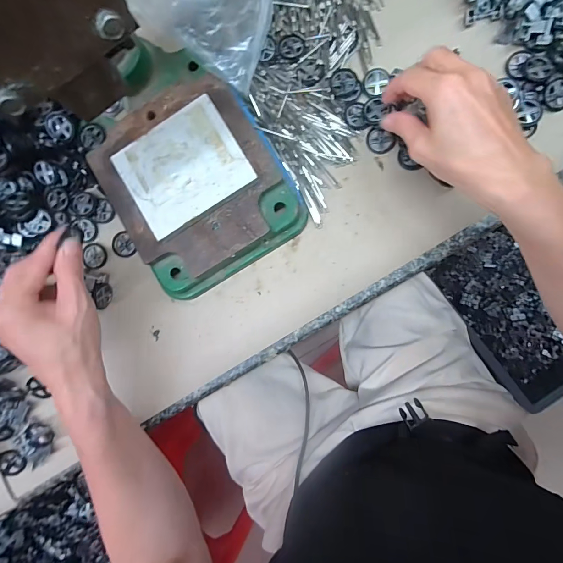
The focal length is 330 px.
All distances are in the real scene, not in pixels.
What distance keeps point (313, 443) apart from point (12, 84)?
1.465 ft

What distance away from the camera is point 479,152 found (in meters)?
0.230

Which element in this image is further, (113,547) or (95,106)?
(113,547)

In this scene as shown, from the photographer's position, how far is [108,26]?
142mm

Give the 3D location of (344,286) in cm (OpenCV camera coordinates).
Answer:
(6.2, 0.5, 32.7)

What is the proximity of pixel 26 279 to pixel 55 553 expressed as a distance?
1.618 feet

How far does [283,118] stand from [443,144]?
0.535ft

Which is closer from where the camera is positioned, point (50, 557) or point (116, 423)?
point (116, 423)

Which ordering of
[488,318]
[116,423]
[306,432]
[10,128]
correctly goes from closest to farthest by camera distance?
[116,423] < [10,128] < [306,432] < [488,318]

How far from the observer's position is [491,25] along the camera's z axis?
1.049 feet

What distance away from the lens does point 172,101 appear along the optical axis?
0.317 m

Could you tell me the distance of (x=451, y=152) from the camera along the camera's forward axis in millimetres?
238

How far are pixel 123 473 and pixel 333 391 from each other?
0.300m

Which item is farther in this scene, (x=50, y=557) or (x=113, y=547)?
(x=50, y=557)

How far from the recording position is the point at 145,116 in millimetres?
319

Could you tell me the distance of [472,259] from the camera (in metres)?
0.772

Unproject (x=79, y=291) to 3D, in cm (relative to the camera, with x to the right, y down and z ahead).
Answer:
(-16.0, 0.8, 26.2)

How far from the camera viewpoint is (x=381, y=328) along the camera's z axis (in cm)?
51.1

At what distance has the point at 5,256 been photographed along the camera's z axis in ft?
1.104

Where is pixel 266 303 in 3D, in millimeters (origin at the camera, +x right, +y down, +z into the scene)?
(-15, 23, 336)

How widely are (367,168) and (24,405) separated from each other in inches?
17.23

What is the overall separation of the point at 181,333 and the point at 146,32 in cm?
31.7

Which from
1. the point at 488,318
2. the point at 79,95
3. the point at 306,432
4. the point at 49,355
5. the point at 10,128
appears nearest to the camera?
the point at 79,95
